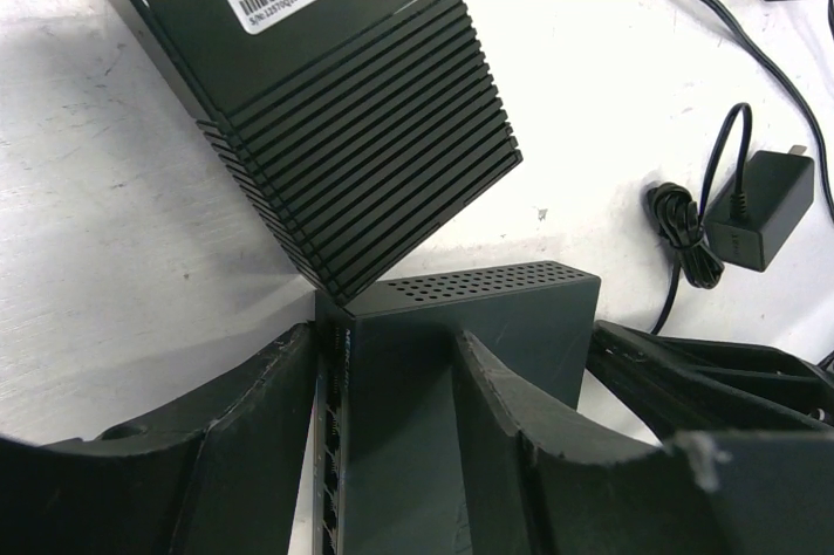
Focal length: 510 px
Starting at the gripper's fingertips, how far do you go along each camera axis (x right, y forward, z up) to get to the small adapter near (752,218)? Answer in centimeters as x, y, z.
(16.7, 8.1, 4.5)
